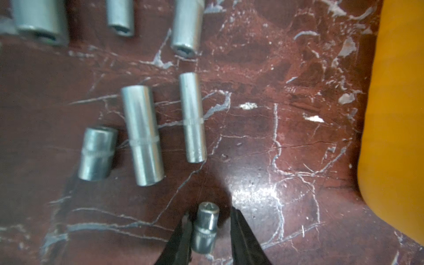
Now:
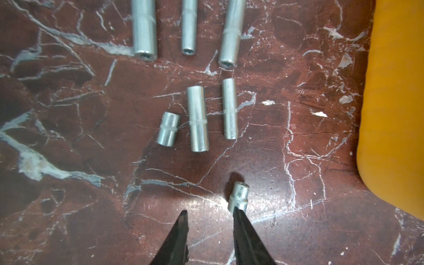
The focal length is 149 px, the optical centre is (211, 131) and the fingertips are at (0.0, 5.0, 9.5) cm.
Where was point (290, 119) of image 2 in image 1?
[278, 127]
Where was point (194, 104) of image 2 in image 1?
[134, 115]
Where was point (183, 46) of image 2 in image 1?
[110, 21]
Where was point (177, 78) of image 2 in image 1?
[109, 72]
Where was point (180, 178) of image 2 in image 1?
[126, 217]
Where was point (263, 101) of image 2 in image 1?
[240, 104]
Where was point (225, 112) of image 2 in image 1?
[186, 123]
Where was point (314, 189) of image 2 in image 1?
[307, 213]
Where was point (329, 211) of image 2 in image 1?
[323, 236]
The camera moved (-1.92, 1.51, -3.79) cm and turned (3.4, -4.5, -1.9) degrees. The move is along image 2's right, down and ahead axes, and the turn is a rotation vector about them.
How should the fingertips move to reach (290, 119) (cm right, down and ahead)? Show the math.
In image 1: (278, 127)
Lens distortion: small
Without the rotation = (278, 127) rotated by (-3.4, 4.5, 1.9) degrees = (293, 138)
Disparity in y = 138 - 119 = 19 px
Pixels from centre = 138 - 131 = 7 px
Depth = (focal length * move down - pixels from centre * move ahead) / disparity = (149 * 1.51 - 7 * (-3.79)) / 19 = (224.99 - (-26.53)) / 19 = 251.52 / 19 = 13.2 cm
Right of the camera = (x - centre x) * depth / focal length = (290 - 211) * 13.2 / 149 = 7.0 cm
Down from the camera = (y - centre y) * depth / focal length = (119 - 131) * 13.2 / 149 = -1.1 cm
Offset = (right, down, depth) - fingertips = (7.0, -1.1, 13.2) - (0.0, 5.0, 9.5) = (7.0, -6.1, 3.7) cm
Would closing now pinch that exact spot? no
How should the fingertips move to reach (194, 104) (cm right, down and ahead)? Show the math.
In image 1: (134, 115)
Lens distortion: small
Without the rotation = (134, 115) rotated by (-3.4, 4.5, 1.9) degrees = (149, 122)
Disparity in x = 149 - 194 = -45 px
Pixels from centre = 149 - 211 = -62 px
Depth = (focal length * move right - pixels from centre * move ahead) / disparity = (149 * (-1.92) - (-62) * (-3.79)) / (-45) = (-286.08 - 234.98) / (-45) = -521.06 / (-45) = 11.6 cm
Right of the camera = (x - centre x) * depth / focal length = (194 - 211) * 11.6 / 149 = -1.3 cm
Down from the camera = (y - centre y) * depth / focal length = (104 - 131) * 11.6 / 149 = -2.1 cm
Offset = (right, down, depth) - fingertips = (-1.3, -2.1, 11.6) - (0.0, 5.0, 9.5) = (-1.3, -7.1, 2.1) cm
Would closing now pinch that exact spot? no
